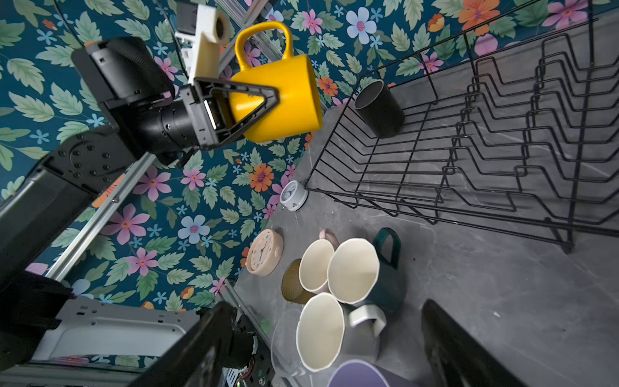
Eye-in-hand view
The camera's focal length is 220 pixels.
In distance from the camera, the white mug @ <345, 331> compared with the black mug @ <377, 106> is closer.
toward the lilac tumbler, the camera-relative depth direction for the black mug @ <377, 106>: closer
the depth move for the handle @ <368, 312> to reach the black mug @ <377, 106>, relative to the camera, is farther
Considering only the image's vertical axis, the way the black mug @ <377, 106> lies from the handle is up.
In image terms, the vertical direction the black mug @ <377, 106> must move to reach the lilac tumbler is down.
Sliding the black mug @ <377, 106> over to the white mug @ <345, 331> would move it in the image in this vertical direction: down.
